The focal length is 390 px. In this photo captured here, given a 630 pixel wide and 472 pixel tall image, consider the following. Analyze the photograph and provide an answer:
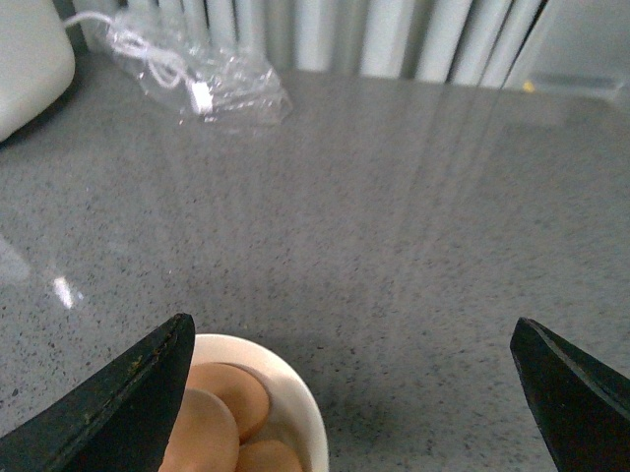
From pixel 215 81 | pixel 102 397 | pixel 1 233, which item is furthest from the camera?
pixel 215 81

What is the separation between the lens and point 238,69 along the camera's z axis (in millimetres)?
407

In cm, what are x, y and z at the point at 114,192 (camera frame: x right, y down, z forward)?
(-16.5, -4.0, 32.0)

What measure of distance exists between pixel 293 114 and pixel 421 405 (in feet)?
0.99

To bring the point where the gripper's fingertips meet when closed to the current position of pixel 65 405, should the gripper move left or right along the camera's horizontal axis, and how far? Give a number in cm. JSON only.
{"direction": "left", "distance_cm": 5.1}

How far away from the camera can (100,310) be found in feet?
0.81

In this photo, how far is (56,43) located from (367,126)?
31.2 cm

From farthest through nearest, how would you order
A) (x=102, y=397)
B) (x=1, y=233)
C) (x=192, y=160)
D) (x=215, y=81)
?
(x=215, y=81) > (x=192, y=160) > (x=1, y=233) > (x=102, y=397)

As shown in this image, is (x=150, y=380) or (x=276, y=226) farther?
(x=276, y=226)

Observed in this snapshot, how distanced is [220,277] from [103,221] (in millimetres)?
110

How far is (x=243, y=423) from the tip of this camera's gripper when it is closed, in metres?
0.10

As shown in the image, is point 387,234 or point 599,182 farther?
point 599,182

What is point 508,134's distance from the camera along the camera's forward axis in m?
0.40

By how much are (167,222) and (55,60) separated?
0.23m

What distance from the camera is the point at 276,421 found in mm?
180

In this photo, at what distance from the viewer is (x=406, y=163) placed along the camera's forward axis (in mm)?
361

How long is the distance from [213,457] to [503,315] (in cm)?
20.4

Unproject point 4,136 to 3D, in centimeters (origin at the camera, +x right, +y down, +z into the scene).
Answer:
(-27.9, -9.4, 34.8)

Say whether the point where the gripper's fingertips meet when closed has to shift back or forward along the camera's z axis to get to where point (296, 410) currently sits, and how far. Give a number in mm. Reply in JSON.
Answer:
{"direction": "forward", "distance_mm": 75}

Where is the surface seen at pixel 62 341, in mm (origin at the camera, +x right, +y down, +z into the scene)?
(-152, 61, 233)

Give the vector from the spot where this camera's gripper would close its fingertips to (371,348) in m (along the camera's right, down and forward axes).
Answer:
(0.026, 0.043, 0.137)

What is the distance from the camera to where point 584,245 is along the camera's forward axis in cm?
30.1

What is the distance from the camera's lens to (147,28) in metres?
0.45

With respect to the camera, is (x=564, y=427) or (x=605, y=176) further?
(x=605, y=176)

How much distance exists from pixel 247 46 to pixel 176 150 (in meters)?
0.15

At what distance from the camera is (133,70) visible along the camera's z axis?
44.3 centimetres

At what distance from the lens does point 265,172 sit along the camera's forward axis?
13.54 inches
